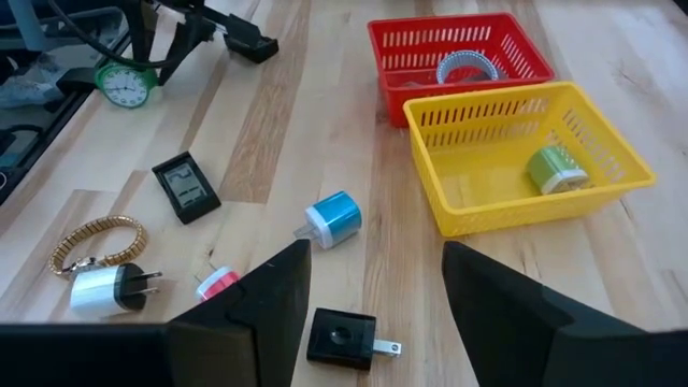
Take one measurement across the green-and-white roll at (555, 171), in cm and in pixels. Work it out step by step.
Actual size ≈ 3.4 cm
Edges: (537, 185), (573, 159)
Size in pixels = √((573 − 537)² + (185 − 159)²) = 44 px
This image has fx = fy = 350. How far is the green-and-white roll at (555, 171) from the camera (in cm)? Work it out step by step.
Depth = focal length × actual size ÷ size in pixels = 350 × 3.4 ÷ 44 = 27.0 cm
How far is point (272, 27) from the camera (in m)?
0.461
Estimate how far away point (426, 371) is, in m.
0.223
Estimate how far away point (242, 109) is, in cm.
36.9
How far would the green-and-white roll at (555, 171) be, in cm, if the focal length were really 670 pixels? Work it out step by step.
Depth = focal length × actual size ÷ size in pixels = 670 × 3.4 ÷ 44 = 51.8 cm
